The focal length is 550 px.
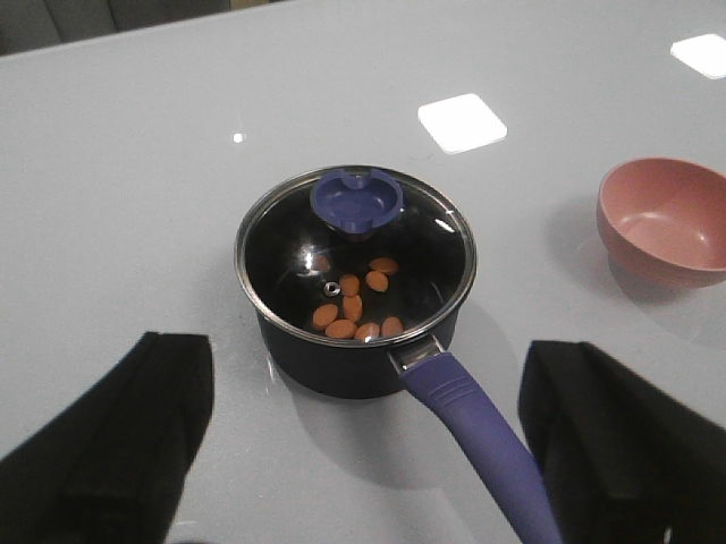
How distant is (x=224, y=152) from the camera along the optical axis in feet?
1.98

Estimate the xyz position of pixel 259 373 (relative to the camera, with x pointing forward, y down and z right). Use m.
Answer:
(0.425, 0.097, -0.080)

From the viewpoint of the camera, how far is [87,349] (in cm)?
44.0

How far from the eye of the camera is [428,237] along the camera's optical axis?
43.3cm

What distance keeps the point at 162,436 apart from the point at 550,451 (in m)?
0.06

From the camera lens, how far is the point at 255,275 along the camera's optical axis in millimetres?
397

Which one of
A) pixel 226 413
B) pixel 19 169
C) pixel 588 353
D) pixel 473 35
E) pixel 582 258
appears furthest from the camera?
pixel 473 35

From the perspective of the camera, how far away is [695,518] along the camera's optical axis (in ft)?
0.22

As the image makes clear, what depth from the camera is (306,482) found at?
374mm

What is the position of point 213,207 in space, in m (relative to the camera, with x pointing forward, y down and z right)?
(0.546, -0.038, -0.147)

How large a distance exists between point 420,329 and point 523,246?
0.676 ft

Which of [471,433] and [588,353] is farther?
[471,433]

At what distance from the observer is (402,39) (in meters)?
0.77

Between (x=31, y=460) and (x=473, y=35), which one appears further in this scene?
(x=473, y=35)

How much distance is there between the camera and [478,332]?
448mm

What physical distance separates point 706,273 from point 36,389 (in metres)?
0.51

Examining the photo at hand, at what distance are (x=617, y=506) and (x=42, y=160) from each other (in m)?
0.65

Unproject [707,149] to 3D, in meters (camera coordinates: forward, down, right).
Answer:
(0.612, -0.107, 0.374)

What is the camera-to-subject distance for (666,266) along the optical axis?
1.417 ft

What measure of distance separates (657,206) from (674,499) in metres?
0.50

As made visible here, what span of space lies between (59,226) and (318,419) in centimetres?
31.9

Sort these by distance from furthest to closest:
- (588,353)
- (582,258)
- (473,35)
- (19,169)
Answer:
(473,35)
(19,169)
(582,258)
(588,353)

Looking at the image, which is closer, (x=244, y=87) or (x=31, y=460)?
(x=31, y=460)
